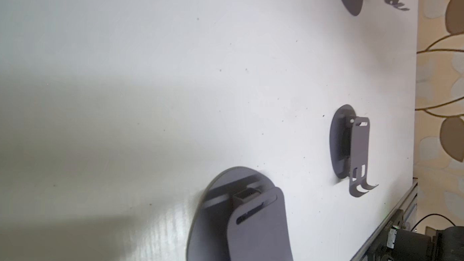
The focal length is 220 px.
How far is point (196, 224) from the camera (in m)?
0.136
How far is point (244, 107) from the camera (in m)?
0.158
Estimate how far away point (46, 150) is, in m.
0.088
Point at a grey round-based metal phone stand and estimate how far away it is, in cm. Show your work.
Position in the image: (348, 127)
Endpoints: (346, 104), (356, 197)
Apparent span = √((356 - 346)² + (197 - 104)²) = 94 px
True span ≈ 10.6 cm
Distance = focal length · true span / apparent span = 220 · 10.6 / 94 = 24.8 cm
